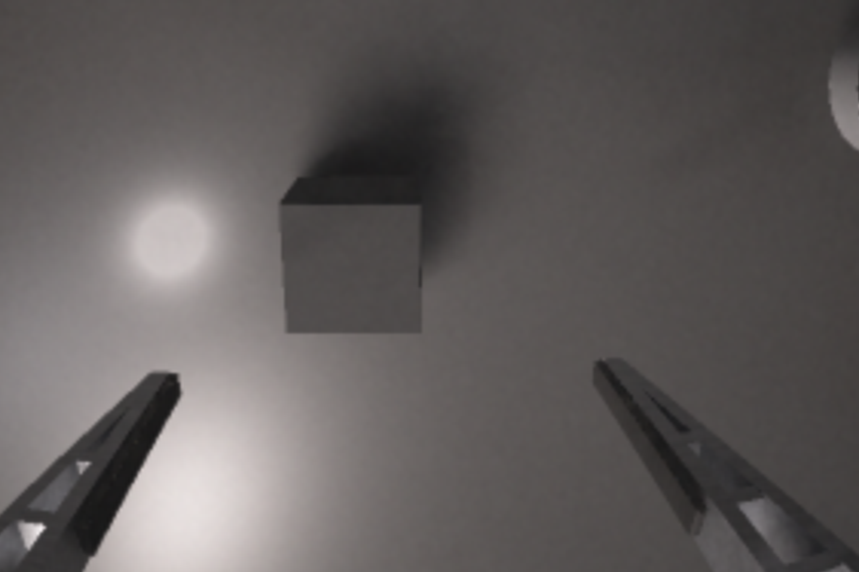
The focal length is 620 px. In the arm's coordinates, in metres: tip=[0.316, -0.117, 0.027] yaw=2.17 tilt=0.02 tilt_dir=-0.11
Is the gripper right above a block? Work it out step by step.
Block: at (353, 255)
Going straight down, the gripper lands at: (386, 297)
Offset right in the picture ~ -0.007 m
Offset up in the picture ~ 0.011 m
Picture right, in the arm's axes = (cos(yaw), sin(yaw)) = (cos(2.17), sin(2.17)) = (-0.564, 0.826)
Picture up, in the arm's axes = (-sin(yaw), cos(yaw)) = (-0.826, -0.564)
Move = offset right * picture right + offset up * picture up = -0.007 * (-0.564, 0.826) + 0.011 * (-0.826, -0.564) = (-0.005, -0.012) m
Target = tip + move = (0.316, -0.117) + (-0.005, -0.012) = (0.311, -0.129) m
Length of the move = sqrt((-0.005)**2 + (-0.012)**2) = 0.013 m
Lined up (within 0.02 m)? 0.013 < 0.02, so yes
